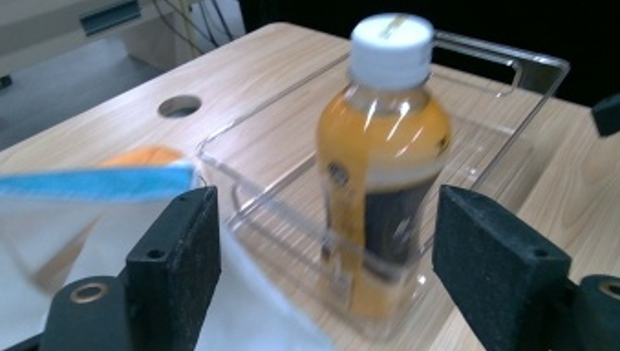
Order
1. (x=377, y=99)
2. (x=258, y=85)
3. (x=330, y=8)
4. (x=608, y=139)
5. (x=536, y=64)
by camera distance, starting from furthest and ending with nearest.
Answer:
1. (x=330, y=8)
2. (x=258, y=85)
3. (x=608, y=139)
4. (x=536, y=64)
5. (x=377, y=99)

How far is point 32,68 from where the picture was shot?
193.8 centimetres

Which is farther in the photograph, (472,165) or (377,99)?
(472,165)

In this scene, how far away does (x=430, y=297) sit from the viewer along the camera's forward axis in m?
0.261

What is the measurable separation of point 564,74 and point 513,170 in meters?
0.084

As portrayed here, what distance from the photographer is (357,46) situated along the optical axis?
0.163 m

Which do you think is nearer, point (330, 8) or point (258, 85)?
point (258, 85)

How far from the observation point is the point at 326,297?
26.2cm

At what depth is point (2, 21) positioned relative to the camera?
1122mm

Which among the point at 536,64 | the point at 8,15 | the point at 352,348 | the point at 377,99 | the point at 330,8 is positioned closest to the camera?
the point at 377,99

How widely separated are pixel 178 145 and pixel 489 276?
364 mm

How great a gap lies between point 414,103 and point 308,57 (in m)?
0.387

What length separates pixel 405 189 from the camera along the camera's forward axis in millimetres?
179

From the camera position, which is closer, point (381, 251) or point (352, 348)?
point (381, 251)

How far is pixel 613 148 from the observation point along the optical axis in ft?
1.196

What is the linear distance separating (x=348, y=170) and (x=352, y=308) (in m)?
0.112

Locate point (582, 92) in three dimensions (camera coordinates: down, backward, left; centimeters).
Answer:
(-23.1, -115.7, -75.9)

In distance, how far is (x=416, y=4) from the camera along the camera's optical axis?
4.363 ft

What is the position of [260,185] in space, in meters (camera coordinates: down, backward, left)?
(0.009, -0.348, 0.044)

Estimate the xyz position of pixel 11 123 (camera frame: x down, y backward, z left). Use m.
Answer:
(-0.214, -1.556, 1.221)

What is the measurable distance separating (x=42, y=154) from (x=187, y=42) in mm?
1385

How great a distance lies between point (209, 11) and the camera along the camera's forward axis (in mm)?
1736

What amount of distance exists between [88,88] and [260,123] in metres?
1.673
